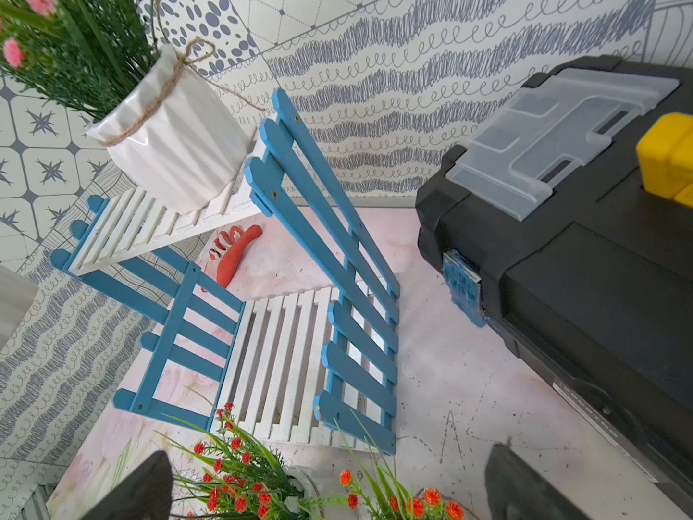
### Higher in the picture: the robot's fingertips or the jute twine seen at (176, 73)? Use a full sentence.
In the picture, the jute twine seen at (176, 73) appears higher than the robot's fingertips.

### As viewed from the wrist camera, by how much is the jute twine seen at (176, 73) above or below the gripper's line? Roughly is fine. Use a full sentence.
The TCP, moving up or down in the tool frame to center on the jute twine seen at (176, 73), needs to go 0.11 metres up.

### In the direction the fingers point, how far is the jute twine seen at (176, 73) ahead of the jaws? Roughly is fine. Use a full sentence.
Only counting the approach direction, the jute twine seen at (176, 73) is forward of the fingertip plane by 0.19 metres.

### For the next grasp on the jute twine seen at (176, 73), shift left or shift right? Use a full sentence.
In the photo, the jute twine seen at (176, 73) is found to the left of the gripper.

